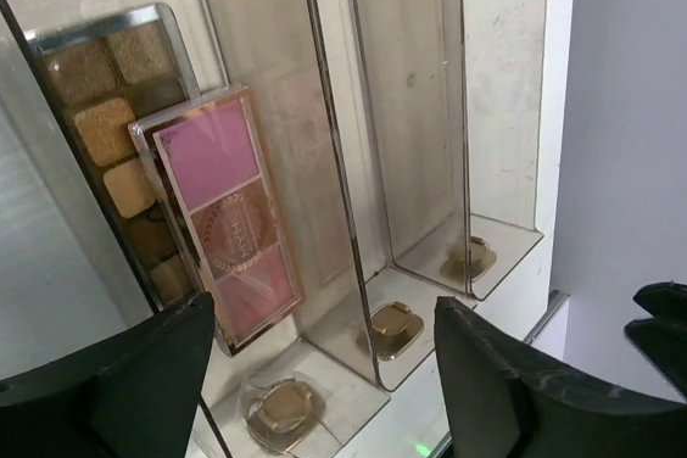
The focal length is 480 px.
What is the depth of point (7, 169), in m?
0.149
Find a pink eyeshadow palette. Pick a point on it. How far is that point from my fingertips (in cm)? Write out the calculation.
Where the fingertips would meet: pixel (322, 304), depth ≈ 14.9 cm
Pink eyeshadow palette: pixel (200, 149), depth ≈ 17.1 cm
Ahead = object depth − fingertip depth = 17.1 − 14.9 = 2.2 cm
Right of the fingertips ≈ -4.4 cm
Down from the fingertips ≈ -5.3 cm
Straight-line distance = √(ahead² + right² + down²) = √(2.2² + (-4.4)² + (-5.3)²) = 7.2 cm
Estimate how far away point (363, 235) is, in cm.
28.6
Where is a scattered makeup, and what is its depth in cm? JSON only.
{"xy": [117, 68], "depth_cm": 15.7}
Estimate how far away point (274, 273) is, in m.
0.213
